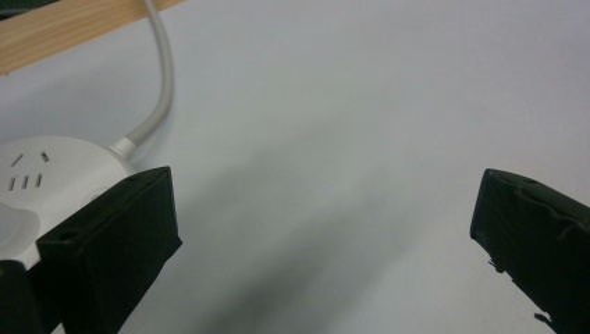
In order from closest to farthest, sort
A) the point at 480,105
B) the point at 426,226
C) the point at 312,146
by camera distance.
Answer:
the point at 426,226
the point at 312,146
the point at 480,105

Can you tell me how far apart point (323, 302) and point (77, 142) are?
168 millimetres

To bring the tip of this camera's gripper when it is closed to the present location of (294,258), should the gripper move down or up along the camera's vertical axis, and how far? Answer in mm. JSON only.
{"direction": "down", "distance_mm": 46}

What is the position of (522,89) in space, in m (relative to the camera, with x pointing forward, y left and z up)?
(0.248, -0.188, 0.064)

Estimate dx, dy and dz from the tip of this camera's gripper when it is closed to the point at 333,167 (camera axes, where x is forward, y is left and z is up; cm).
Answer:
(9.3, -1.6, 0.7)

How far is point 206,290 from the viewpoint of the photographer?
16.8 cm

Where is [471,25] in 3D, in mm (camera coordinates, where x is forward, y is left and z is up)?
(282, -165, 133)

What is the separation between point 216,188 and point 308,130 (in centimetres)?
7.7

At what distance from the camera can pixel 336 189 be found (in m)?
0.199

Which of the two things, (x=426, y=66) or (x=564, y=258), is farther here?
(x=426, y=66)

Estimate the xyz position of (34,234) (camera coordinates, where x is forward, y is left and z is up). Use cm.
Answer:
(14.6, 12.8, -3.3)

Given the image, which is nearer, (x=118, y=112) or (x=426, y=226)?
(x=426, y=226)

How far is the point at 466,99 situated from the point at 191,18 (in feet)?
0.803

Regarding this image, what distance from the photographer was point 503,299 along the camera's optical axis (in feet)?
0.567

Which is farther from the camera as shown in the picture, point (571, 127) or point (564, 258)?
point (571, 127)

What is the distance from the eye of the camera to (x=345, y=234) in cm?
18.6

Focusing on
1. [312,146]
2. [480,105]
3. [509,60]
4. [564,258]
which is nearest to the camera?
[564,258]

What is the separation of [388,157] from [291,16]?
16.2 cm

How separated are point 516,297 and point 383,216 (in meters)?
0.087

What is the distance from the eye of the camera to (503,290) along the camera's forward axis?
0.175 metres

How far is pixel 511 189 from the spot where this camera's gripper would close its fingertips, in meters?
0.059

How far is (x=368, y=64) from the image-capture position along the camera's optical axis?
253mm

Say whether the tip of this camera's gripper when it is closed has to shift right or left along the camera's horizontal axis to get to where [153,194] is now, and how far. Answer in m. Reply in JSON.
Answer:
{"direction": "left", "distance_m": 0.045}

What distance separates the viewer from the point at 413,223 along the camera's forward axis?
0.627ft

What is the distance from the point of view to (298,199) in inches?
7.67

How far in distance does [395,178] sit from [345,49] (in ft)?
0.408

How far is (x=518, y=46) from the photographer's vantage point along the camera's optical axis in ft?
0.893
